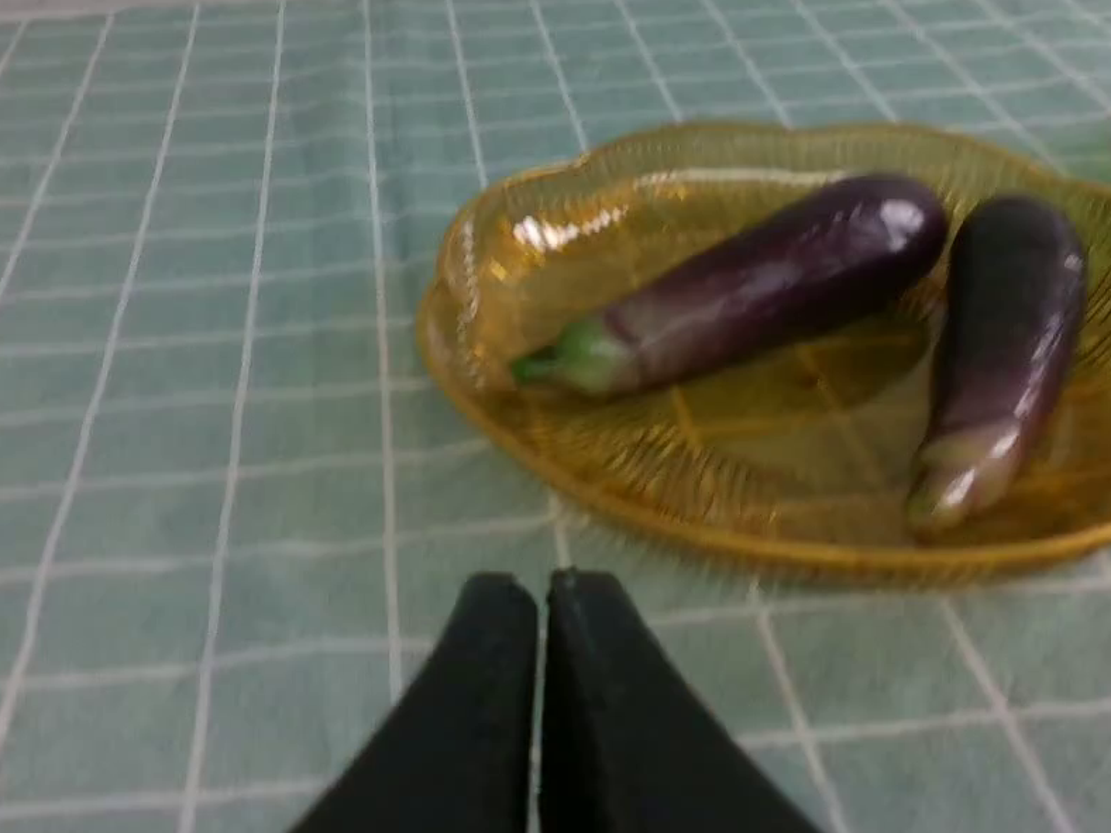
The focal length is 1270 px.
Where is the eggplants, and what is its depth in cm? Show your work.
Position in the image: (753, 284)
Edges: (706, 248), (763, 352)
Size in the image = √((763 - 706)² + (352 - 248)²) = 119 px
True size ≈ 3.9 cm
Distance = focal length × true size / size in the image = 1270 × 3.9 / 119 = 41.6 cm
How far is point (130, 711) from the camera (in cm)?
30.8
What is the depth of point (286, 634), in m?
0.327
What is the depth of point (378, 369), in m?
0.427
